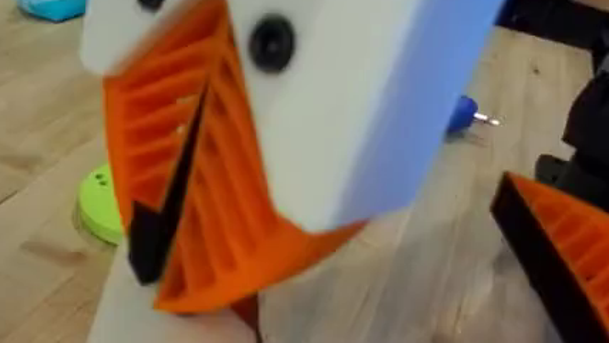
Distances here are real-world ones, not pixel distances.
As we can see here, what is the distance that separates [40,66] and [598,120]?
1.687 ft

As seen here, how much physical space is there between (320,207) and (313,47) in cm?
3.1

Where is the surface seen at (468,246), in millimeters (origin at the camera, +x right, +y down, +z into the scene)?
(133, 62, 438)

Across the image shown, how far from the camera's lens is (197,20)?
5.18 inches

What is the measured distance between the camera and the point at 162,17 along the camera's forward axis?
13.1cm

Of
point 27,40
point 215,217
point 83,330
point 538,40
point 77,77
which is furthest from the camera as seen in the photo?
point 538,40

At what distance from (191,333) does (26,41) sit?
0.56 meters

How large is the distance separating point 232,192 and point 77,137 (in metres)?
0.37

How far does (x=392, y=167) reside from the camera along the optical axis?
0.11m

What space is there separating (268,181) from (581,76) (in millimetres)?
787

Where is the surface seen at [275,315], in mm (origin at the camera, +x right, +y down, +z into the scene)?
(-20, 96, 344)

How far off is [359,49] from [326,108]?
1.3cm

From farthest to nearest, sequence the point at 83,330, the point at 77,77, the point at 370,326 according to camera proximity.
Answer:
the point at 77,77, the point at 370,326, the point at 83,330

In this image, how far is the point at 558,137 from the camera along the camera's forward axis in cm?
61.6

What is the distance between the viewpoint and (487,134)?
59.2 centimetres

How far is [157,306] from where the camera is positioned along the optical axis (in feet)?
0.47

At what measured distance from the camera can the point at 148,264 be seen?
0.507 feet

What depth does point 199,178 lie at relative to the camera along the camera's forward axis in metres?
0.14

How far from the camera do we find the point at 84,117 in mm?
478

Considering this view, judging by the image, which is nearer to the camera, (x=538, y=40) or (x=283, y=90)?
(x=283, y=90)

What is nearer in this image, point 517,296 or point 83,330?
point 83,330

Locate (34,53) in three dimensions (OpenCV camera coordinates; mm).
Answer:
(-303, -133, 556)
